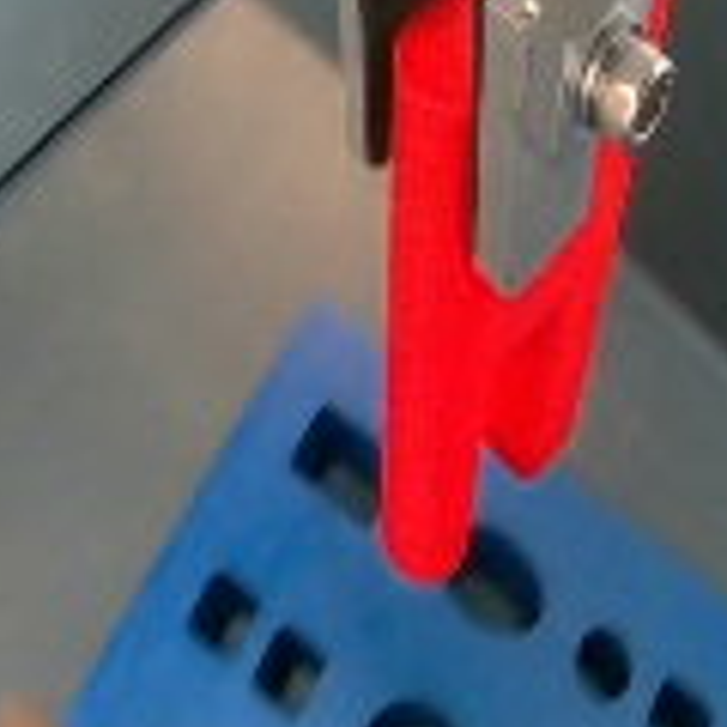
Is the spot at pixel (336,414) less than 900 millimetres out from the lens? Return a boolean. True
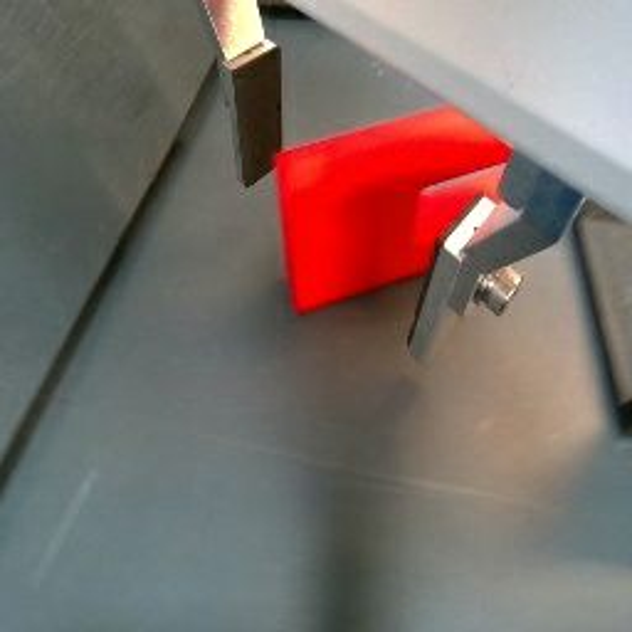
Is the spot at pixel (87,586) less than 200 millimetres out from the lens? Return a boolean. True
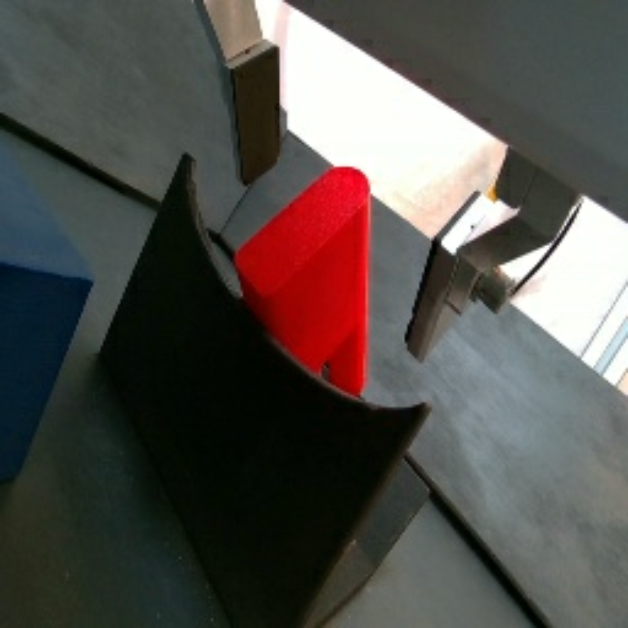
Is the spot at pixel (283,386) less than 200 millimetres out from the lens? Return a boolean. True
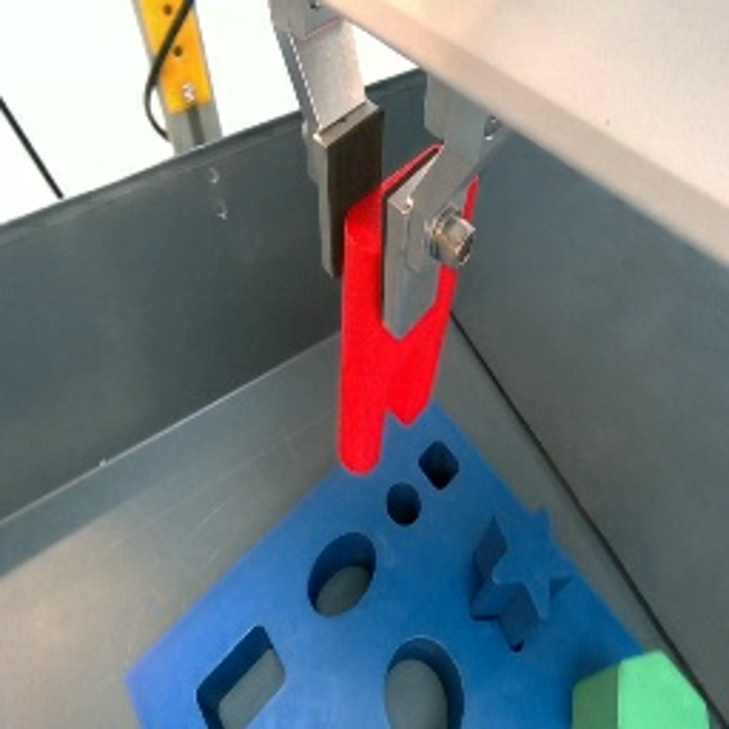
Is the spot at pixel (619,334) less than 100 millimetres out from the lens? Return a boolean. False
